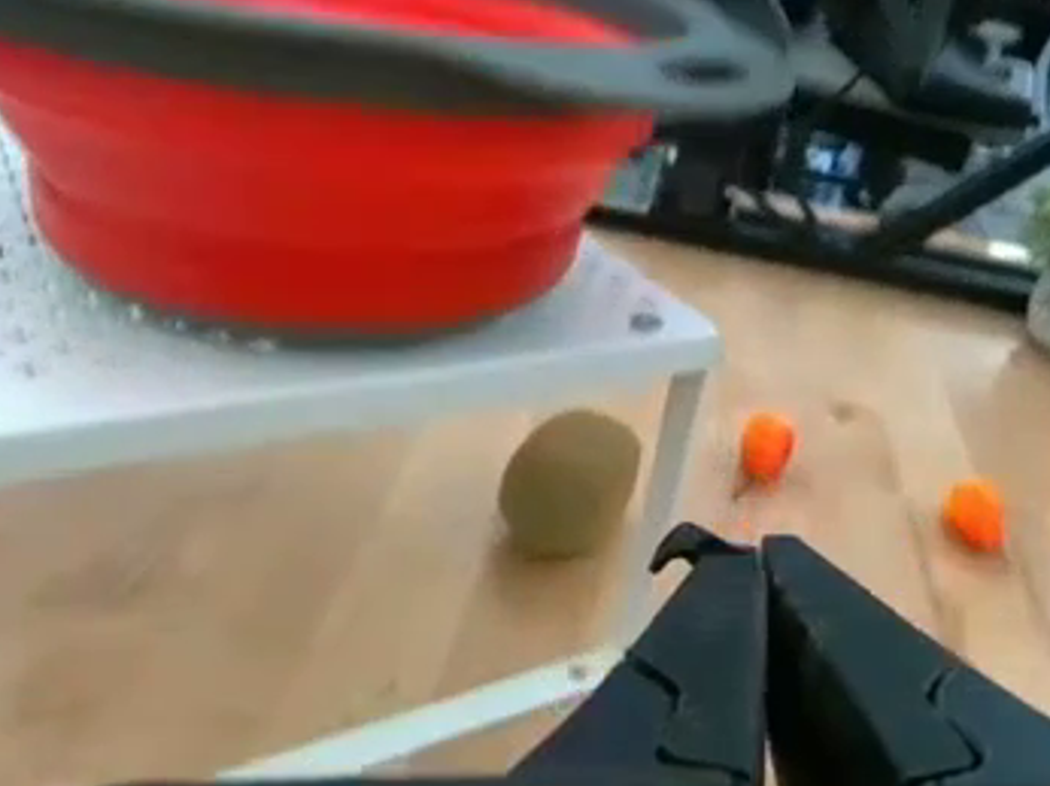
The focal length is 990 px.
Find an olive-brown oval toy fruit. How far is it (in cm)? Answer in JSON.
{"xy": [575, 462], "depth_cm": 38.6}
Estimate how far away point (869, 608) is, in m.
0.086
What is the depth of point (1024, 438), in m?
0.571
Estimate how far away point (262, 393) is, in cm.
21.4
